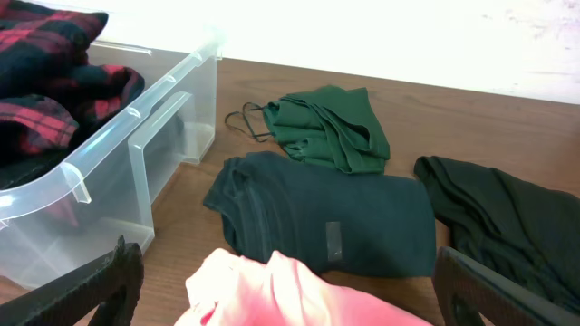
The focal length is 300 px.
**Question:** Consider the plaid shirt @ 63,94. Is the pink garment @ 245,292 to its right or its left in the image?
**Answer:** right

**Question:** Which horizontal direction in the frame leads the plaid shirt @ 63,94 to the dark cloth @ 345,222?
**Answer:** right

**Question:** So in this shot, is the plaid shirt @ 63,94 right or left of the green garment @ 323,125?
**Answer:** left

